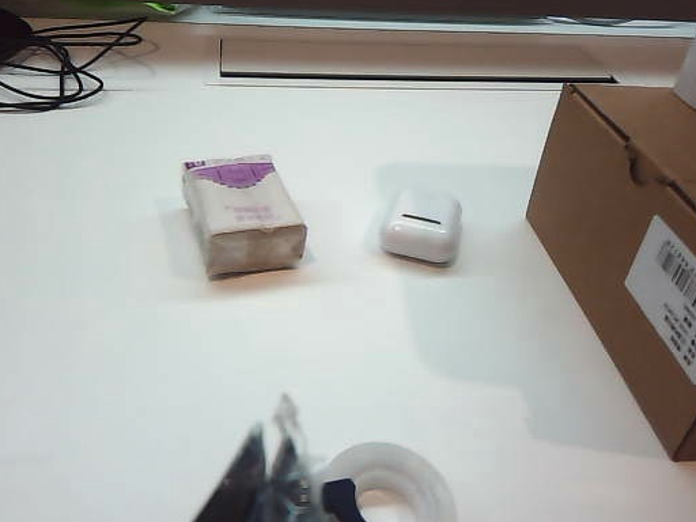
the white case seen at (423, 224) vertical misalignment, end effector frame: down 88 mm
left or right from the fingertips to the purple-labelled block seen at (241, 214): left
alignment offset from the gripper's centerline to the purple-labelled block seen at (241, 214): left 40 mm; down 75 mm
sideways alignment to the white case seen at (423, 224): right 56 mm
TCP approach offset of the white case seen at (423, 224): 224 mm
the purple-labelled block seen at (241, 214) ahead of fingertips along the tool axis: 212 mm
